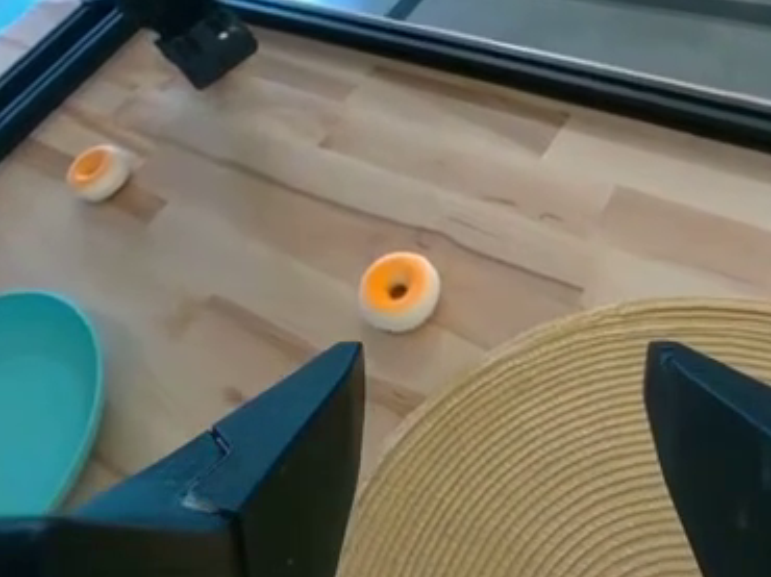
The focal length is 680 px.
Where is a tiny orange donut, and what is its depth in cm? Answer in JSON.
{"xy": [401, 280], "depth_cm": 39.5}
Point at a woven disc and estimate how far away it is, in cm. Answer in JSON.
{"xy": [515, 536], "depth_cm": 31.6}
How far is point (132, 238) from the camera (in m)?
0.50
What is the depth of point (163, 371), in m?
0.42
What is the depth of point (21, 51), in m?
0.66
